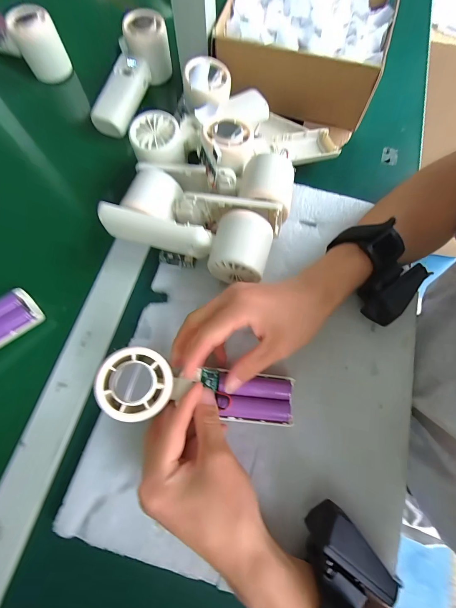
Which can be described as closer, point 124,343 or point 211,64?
point 124,343

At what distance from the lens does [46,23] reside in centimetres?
37.8

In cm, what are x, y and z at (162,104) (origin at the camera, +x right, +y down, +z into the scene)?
(-10.0, -30.4, 43.4)

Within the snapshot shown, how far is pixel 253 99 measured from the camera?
0.337m

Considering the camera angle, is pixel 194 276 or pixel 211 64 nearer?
pixel 194 276

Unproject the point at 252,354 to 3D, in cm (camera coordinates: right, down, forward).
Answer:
(2.0, 4.2, 21.0)

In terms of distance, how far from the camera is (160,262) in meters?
0.291

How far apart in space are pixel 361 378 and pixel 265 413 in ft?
0.344

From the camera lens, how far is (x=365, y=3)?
0.374m

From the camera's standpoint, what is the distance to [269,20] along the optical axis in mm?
350

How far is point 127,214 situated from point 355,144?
1.130ft

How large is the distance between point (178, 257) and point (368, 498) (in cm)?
29.0

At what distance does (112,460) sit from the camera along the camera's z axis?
0.224 m

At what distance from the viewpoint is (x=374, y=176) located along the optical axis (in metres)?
0.422

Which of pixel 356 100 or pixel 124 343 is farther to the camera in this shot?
pixel 356 100

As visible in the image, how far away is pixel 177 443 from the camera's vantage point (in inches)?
7.08

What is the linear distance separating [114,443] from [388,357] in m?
0.276

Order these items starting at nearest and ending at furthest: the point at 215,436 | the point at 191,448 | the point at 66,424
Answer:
the point at 215,436, the point at 191,448, the point at 66,424

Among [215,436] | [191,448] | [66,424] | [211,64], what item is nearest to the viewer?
[215,436]

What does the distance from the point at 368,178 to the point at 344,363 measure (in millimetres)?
321

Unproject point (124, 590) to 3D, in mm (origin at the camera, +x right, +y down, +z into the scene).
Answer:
(-115, 318, 270)

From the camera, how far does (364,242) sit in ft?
0.774

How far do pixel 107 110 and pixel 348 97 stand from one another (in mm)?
301
